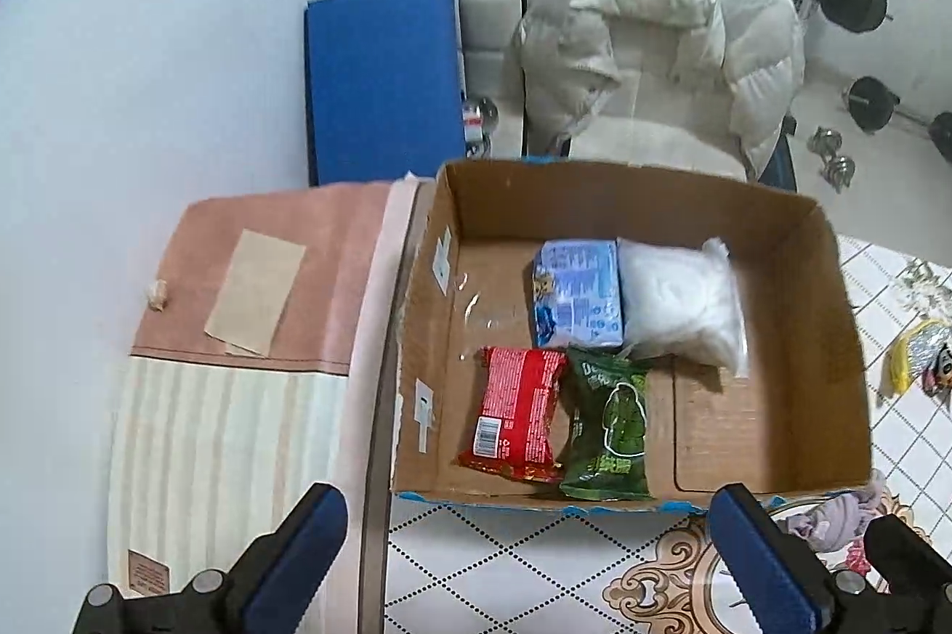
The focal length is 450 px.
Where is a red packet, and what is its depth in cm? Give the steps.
Position in the image: (516, 412)
Edges: (508, 477), (518, 349)
Apparent size = √((518 - 508)² + (477 - 349)²) = 128 px
Physical size ≈ 10.4 cm
Distance = focal length × physical size / apparent size = 450 × 10.4 / 128 = 36.6 cm
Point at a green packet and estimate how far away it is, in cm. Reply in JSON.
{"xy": [610, 427], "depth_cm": 32.2}
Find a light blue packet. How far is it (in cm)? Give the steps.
Position in the image: (578, 293)
Edges: (532, 295), (620, 295)
Apparent size = 620 - 532 = 88 px
Physical size ≈ 7.7 cm
Distance = focal length × physical size / apparent size = 450 × 7.7 / 88 = 39.4 cm
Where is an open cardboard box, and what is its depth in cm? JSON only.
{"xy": [807, 314], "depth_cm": 35.4}
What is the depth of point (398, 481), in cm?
25.9
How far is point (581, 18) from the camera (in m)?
0.636
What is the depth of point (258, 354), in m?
0.392
